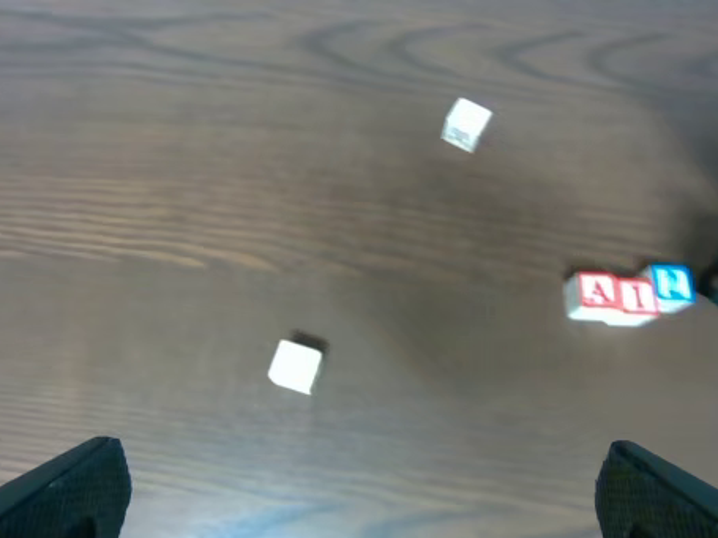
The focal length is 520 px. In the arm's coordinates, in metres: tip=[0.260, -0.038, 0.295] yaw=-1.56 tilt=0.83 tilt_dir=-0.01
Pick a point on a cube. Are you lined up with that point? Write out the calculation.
Cube: pixel (469, 115)
Where the gripper would land if lowered straight down: (346, 479)
Offset right in the image ≈ 0.102 m
Offset up in the image ≈ 0.305 m
Image right, in the arm's axes = (cos(yaw), sin(yaw)) = (cos(-1.56), sin(-1.56)) = (0.011, -1.000)
Image up, in the arm's axes = (-sin(yaw), cos(yaw)) = (1.000, 0.011)
Move = offset right × image right + offset up × image up = 0.102 × (0.011, -1.000) + 0.305 × (1.000, 0.011) = (0.306, -0.099) m
New position = tip + move = (0.260, -0.038) + (0.306, -0.099) = (0.566, -0.137) m
Length of the move = √(0.306² + (-0.099)²) = 0.322 m
Lined up (within 0.02 m)? 0.322 ≥ 0.02, so no
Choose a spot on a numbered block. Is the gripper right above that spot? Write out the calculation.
Numbered block: pixel (673, 281)
Where the gripper would land if lowered straight down: (346, 479)
Offset right in the image ≈ 0.255 m
Offset up in the image ≈ 0.149 m
Image right, in the arm's axes = (cos(yaw), sin(yaw)) = (cos(-1.56), sin(-1.56)) = (0.011, -1.000)
Image up, in the arm's axes = (-sin(yaw), cos(yaw)) = (1.000, 0.011)
Move = offset right × image right + offset up × image up = 0.255 × (0.011, -1.000) + 0.149 × (1.000, 0.011) = (0.152, -0.253) m
New position = tip + move = (0.260, -0.038) + (0.152, -0.253) = (0.412, -0.291) m
Length of the move = √(0.152² + (-0.253)²) = 0.295 m
Lined up (within 0.02 m)? 0.295 ≥ 0.02, so no
